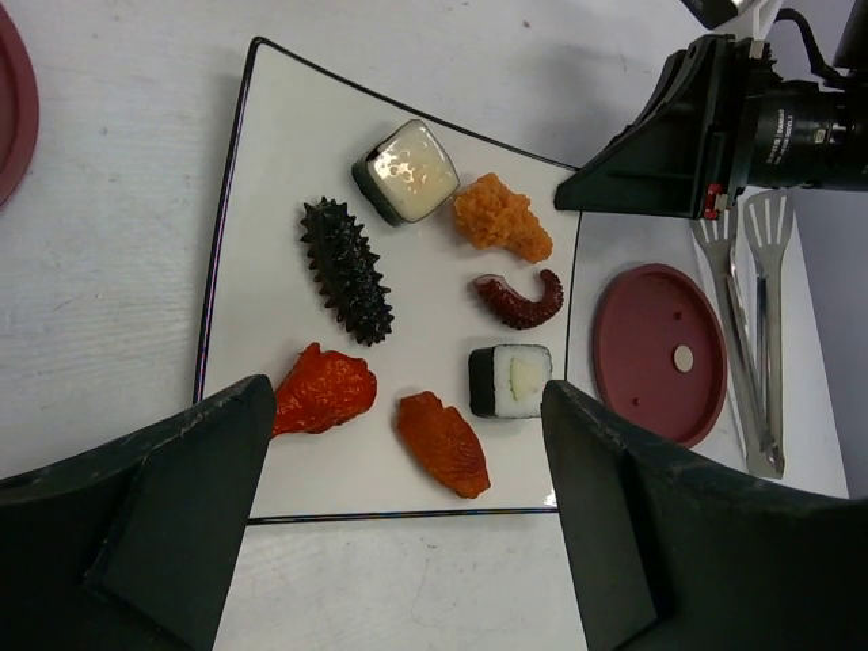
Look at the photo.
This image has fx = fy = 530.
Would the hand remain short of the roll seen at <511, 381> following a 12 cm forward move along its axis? nope
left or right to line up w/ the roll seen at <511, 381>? I'm going with right.
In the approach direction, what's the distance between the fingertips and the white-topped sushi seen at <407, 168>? 15.0 cm forward.
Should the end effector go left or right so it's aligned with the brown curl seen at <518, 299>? It's right for the brown curl seen at <518, 299>.
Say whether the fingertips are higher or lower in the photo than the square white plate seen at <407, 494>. In the photo, the fingertips appear higher than the square white plate seen at <407, 494>.
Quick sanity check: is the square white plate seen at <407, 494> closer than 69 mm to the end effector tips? nope
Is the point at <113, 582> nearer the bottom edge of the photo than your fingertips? Yep.
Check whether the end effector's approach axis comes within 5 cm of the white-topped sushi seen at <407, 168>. yep
